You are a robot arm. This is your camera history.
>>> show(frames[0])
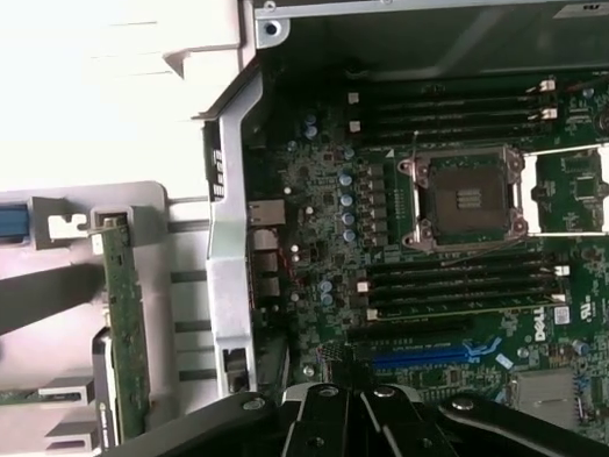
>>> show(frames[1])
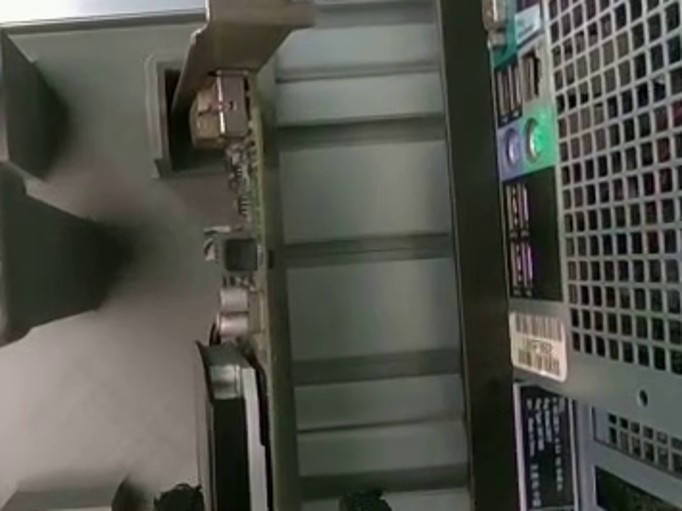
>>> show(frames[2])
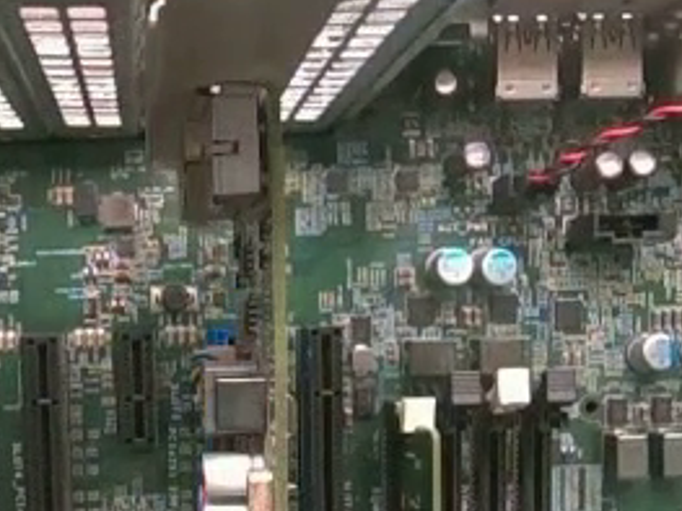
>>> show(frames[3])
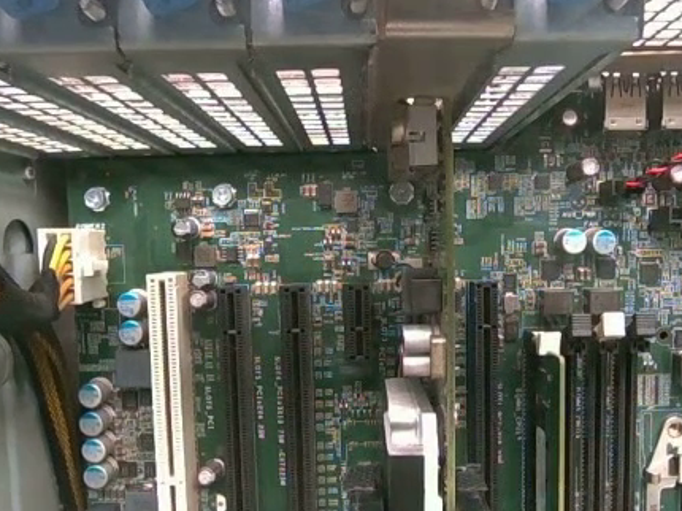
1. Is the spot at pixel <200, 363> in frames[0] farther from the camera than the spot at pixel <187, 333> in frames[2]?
yep
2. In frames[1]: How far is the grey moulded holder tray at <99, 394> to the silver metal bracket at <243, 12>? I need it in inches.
6.1 inches
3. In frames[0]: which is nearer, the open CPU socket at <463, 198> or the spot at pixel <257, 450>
the spot at pixel <257, 450>
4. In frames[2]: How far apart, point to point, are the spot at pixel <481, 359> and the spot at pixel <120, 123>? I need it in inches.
3.7 inches
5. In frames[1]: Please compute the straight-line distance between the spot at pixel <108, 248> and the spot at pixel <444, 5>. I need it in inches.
5.2 inches
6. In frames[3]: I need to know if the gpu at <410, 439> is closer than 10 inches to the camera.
yep
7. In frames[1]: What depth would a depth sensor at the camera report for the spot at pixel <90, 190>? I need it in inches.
9.5 inches
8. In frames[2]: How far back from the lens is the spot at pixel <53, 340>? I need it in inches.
8.5 inches
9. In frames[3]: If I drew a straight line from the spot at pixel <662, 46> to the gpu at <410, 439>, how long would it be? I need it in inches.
5.0 inches
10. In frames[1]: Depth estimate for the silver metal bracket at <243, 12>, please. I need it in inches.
5.1 inches
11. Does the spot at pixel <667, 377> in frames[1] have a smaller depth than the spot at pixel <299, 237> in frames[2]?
yep
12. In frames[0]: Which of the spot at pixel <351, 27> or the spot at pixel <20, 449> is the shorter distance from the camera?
the spot at pixel <351, 27>
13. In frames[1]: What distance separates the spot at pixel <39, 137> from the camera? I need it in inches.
9.0 inches
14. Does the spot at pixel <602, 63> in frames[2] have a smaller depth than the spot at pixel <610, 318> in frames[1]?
nope
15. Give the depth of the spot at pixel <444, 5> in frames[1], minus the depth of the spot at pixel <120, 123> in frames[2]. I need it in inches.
1.3 inches
